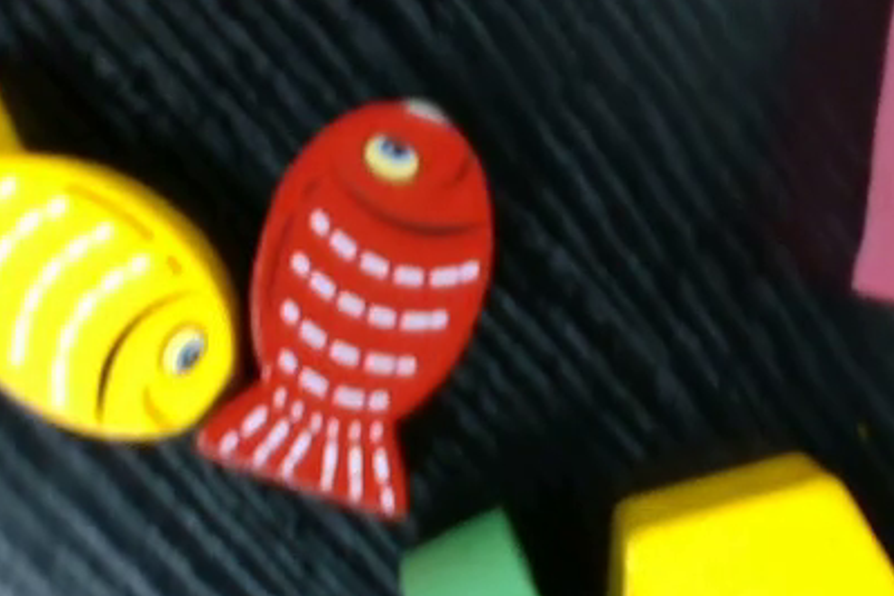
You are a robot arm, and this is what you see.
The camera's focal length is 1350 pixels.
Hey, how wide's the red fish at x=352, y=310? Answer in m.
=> 0.023 m
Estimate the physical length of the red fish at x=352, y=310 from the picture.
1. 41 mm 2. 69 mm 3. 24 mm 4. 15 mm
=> 1.
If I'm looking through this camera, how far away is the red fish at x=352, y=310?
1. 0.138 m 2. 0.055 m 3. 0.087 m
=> 1.
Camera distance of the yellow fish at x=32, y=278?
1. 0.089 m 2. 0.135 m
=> 2.
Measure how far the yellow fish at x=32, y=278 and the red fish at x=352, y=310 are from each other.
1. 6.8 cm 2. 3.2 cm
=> 2.
